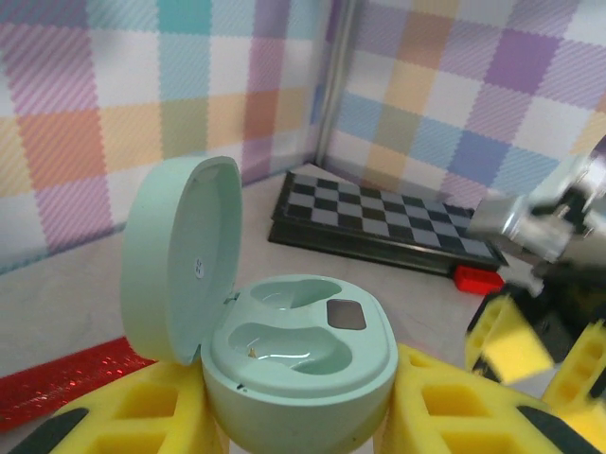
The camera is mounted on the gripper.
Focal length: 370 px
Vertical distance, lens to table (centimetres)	31.9
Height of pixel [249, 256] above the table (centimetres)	0.0
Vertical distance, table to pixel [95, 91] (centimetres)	18.7
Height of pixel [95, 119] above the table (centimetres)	15.3
